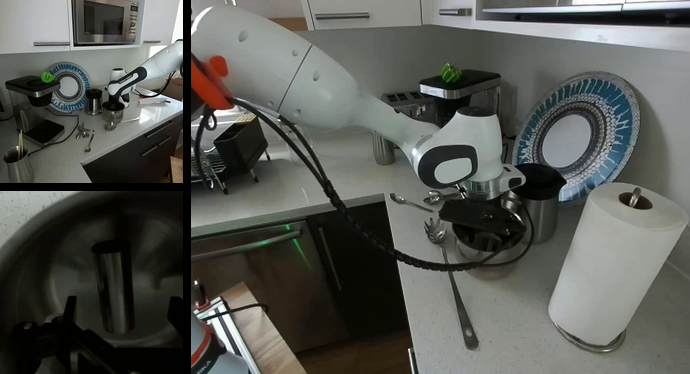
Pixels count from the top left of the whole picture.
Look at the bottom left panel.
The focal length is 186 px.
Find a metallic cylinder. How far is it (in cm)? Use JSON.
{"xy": [117, 292], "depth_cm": 16.0}
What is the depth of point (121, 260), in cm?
14.7
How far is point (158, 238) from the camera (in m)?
0.162
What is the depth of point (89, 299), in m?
0.192
